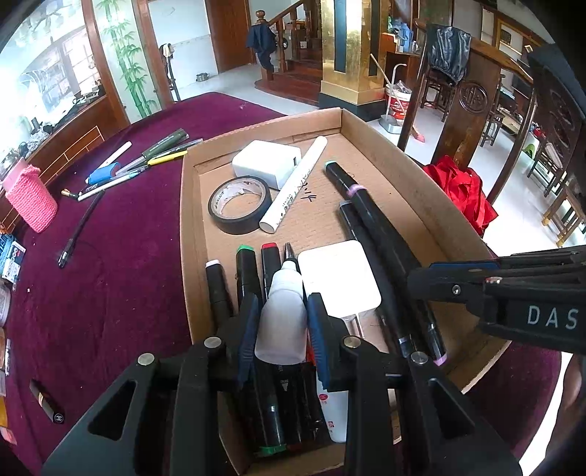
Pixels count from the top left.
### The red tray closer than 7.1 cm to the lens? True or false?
I can't answer that: there isn't a red tray in the photo.

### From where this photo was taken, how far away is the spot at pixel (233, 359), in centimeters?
7.2 cm

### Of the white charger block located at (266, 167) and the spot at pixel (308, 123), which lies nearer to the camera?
the white charger block located at (266, 167)

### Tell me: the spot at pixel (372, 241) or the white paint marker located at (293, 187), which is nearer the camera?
the spot at pixel (372, 241)

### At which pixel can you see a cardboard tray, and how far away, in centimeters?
(190, 205), 19.4 cm

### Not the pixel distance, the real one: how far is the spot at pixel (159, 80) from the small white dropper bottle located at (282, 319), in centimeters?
122.7 cm

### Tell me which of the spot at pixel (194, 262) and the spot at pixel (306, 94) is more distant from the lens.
the spot at pixel (306, 94)

